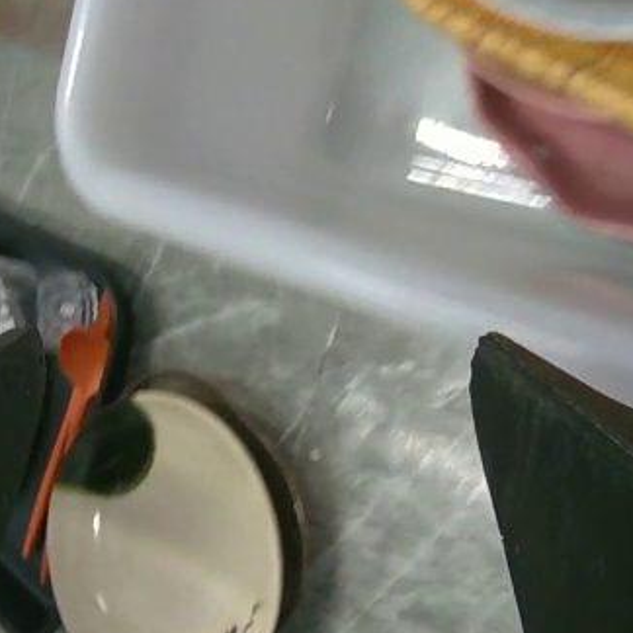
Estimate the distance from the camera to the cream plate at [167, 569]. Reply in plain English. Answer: About 0.385 m.
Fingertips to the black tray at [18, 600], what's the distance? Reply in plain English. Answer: Something like 0.424 m.
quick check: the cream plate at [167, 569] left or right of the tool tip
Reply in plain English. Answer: Confirmed: left.
